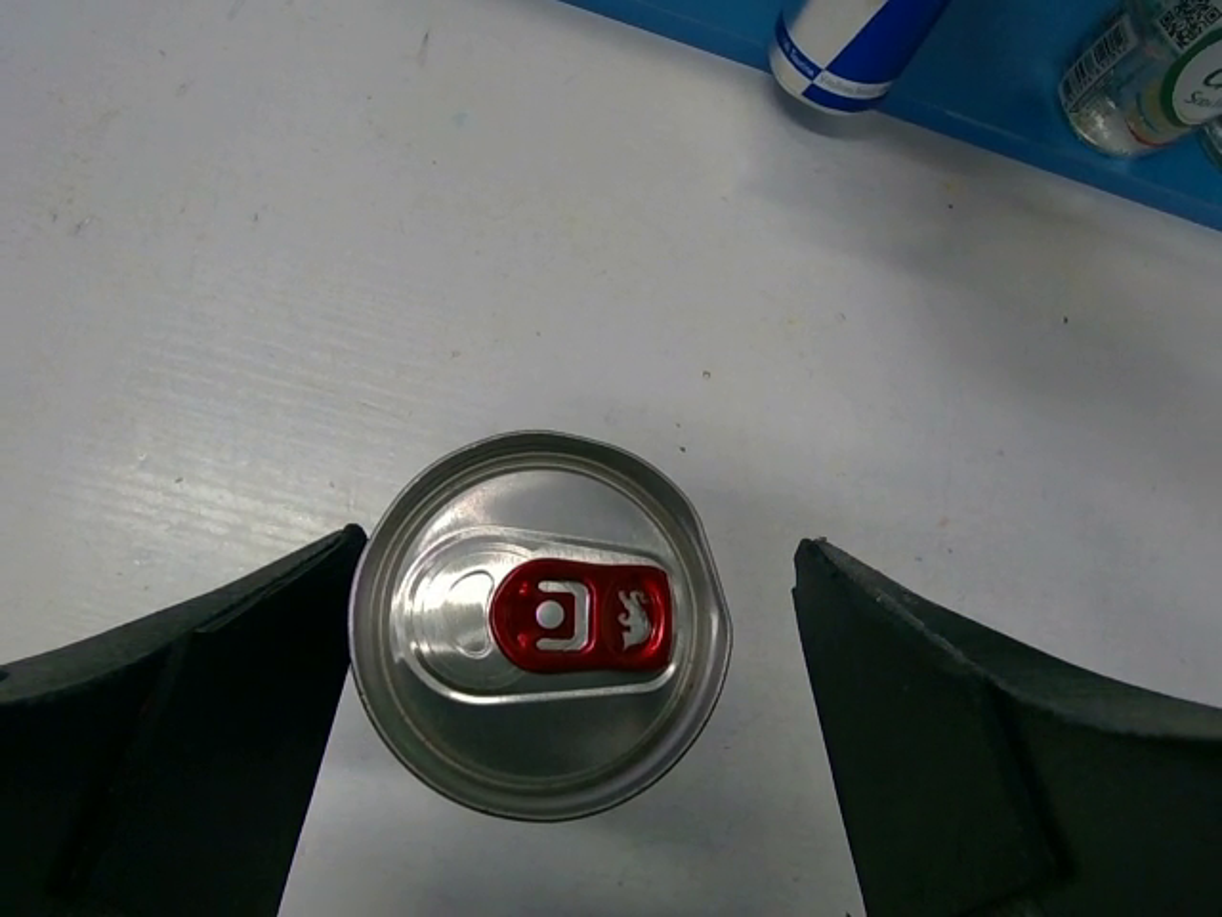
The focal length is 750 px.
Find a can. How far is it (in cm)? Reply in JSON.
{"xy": [541, 619], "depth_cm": 10.6}
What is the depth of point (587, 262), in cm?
26.9
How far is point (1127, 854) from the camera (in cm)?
5.7
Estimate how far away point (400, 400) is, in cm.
23.9
